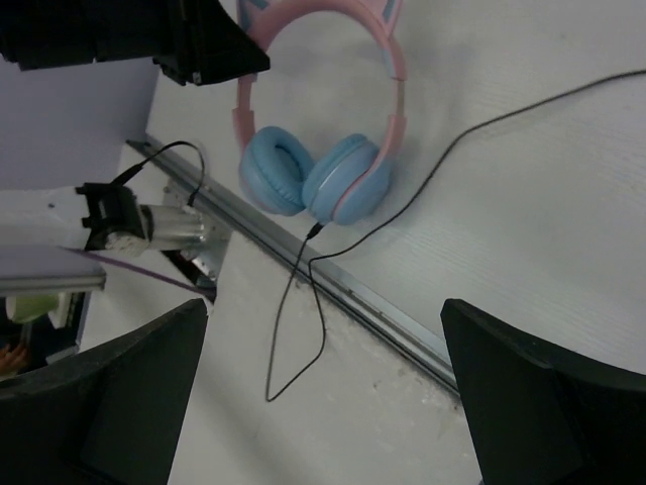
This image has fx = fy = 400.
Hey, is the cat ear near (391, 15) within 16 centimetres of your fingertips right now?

no

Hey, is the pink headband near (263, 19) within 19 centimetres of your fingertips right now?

no

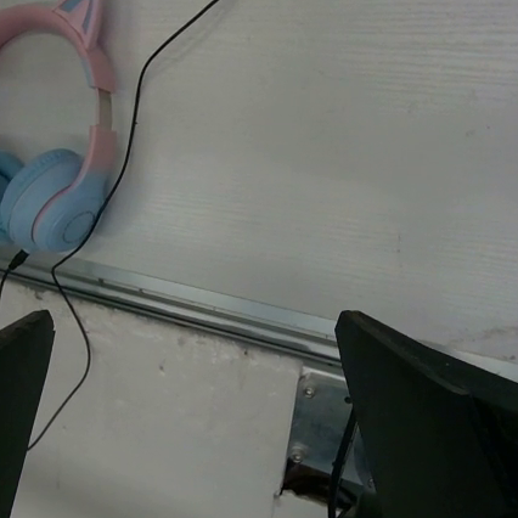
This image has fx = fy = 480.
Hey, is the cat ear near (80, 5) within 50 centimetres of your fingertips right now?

yes

